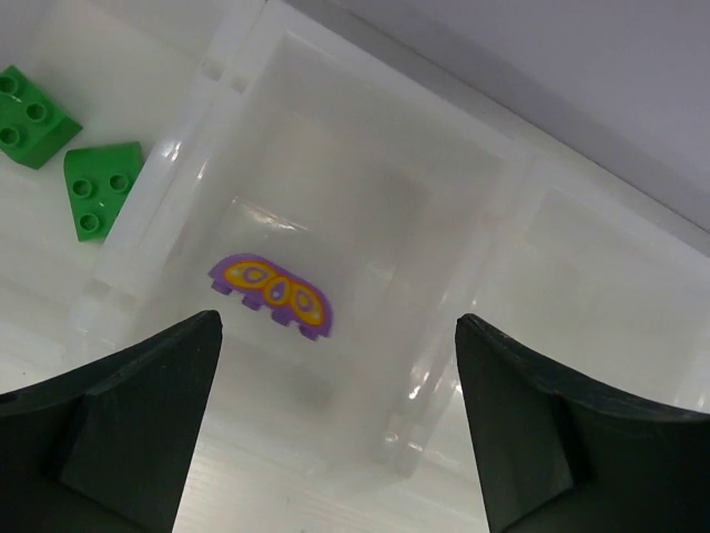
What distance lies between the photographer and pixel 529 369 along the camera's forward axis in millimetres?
94

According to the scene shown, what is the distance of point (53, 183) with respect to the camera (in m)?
0.217

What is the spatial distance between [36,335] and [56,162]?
0.089m

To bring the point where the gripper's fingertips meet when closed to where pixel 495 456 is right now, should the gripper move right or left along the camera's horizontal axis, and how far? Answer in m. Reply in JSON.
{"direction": "right", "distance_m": 0.041}

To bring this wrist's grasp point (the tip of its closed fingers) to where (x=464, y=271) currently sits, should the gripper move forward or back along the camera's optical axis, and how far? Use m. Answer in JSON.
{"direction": "forward", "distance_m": 0.025}

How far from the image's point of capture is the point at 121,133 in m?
0.222

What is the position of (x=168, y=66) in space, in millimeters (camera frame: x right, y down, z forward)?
(-96, -109, 225)

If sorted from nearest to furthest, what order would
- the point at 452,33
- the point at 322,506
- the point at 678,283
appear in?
the point at 678,283
the point at 452,33
the point at 322,506

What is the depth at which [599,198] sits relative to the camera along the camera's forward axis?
0.180 meters

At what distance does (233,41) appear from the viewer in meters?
0.160

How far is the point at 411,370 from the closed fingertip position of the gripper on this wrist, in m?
0.042

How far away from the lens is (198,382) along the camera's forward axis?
0.130 meters

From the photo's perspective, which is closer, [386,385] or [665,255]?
[665,255]

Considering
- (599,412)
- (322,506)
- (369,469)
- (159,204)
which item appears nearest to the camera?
(599,412)

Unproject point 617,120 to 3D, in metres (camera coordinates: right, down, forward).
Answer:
(0.138, -0.079, 0.222)

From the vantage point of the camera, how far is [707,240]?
0.284m

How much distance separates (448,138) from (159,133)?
0.490 ft

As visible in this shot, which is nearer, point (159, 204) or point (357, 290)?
point (159, 204)

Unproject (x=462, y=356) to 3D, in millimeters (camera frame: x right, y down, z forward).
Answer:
(36, 27, 141)

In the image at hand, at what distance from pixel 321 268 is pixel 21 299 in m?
0.153

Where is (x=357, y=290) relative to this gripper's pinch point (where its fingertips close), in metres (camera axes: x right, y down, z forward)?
(0.010, -0.007, 0.096)

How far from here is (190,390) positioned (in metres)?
0.124

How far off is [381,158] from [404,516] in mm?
208

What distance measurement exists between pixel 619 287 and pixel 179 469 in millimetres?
231

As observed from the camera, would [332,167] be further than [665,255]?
Yes

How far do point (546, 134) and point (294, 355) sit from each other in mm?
202

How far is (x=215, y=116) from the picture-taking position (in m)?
0.159
